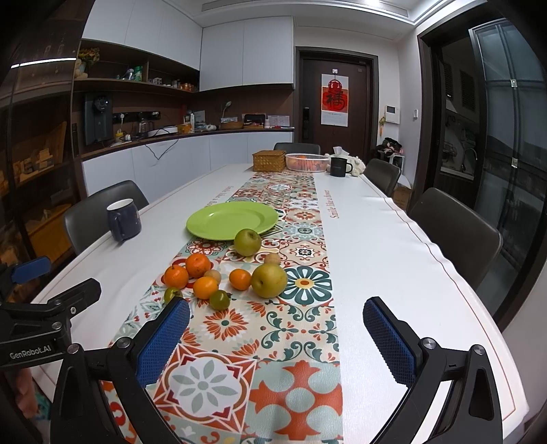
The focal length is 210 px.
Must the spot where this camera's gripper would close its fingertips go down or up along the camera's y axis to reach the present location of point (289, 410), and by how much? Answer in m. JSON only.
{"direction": "down", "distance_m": 0.128}

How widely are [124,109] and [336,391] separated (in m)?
2.05

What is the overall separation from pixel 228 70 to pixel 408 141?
201.7 centimetres

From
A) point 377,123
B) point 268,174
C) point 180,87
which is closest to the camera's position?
point 268,174

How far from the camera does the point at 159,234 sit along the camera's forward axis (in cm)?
45.9

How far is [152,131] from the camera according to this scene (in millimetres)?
1258

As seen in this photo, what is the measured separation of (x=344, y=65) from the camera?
5.998 feet

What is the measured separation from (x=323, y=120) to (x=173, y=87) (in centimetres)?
170.9

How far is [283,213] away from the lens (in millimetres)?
561

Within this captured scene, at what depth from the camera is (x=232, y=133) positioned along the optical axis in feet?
6.50

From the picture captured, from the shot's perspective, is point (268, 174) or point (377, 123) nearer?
point (268, 174)

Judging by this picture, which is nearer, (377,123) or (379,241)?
(379,241)

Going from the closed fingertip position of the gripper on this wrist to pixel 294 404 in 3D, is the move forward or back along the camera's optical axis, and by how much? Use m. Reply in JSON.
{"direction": "forward", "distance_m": 0.024}

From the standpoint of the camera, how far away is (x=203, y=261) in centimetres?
31.6

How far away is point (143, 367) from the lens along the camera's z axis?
56 millimetres

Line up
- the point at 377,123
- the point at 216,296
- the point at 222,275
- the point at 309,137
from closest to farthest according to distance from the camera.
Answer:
the point at 216,296, the point at 222,275, the point at 377,123, the point at 309,137

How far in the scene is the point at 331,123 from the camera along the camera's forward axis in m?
2.21

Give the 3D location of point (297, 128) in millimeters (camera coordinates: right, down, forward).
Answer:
(232, -1199, 2160)

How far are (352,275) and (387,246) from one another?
5.87 inches

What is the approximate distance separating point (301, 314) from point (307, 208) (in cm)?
38.5

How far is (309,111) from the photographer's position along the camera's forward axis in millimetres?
2176

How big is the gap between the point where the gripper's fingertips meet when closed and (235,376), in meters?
0.13

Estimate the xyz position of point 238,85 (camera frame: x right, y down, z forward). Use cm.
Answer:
(-38.4, -152.2, 172.7)

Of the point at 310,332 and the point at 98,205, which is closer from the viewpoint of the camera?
the point at 310,332

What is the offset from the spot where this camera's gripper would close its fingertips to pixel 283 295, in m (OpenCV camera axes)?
(0.009, 0.050, 0.164)

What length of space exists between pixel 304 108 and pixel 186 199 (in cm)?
212.9

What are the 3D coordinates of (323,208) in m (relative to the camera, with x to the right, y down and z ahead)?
(0.137, -0.077, 0.605)
